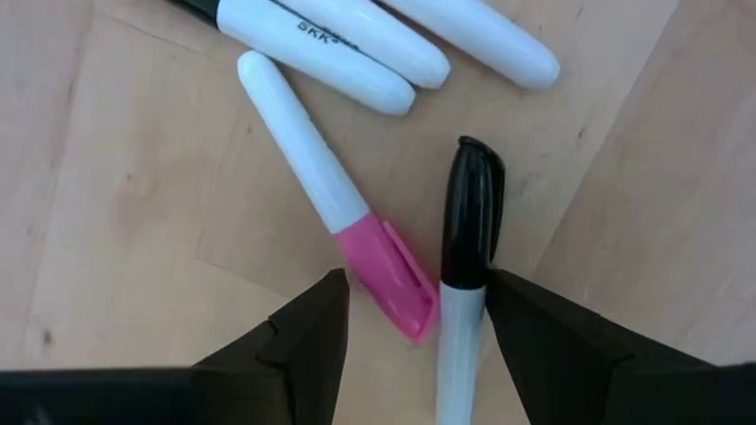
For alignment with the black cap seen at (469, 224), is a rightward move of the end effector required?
Yes

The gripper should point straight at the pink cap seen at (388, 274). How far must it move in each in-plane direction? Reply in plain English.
0.3 inches to the left and 0.2 inches up in the end effector's frame.

